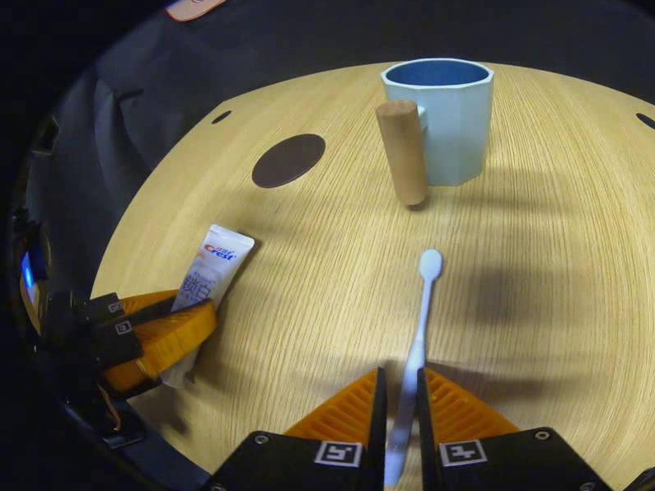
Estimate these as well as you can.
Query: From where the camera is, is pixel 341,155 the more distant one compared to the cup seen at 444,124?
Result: Yes
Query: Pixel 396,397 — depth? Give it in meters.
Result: 0.130
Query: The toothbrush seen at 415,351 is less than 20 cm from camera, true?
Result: Yes
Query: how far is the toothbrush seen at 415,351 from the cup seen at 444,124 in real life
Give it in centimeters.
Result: 16.5
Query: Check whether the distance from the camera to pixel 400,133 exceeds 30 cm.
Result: No
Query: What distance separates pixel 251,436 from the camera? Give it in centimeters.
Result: 6.8
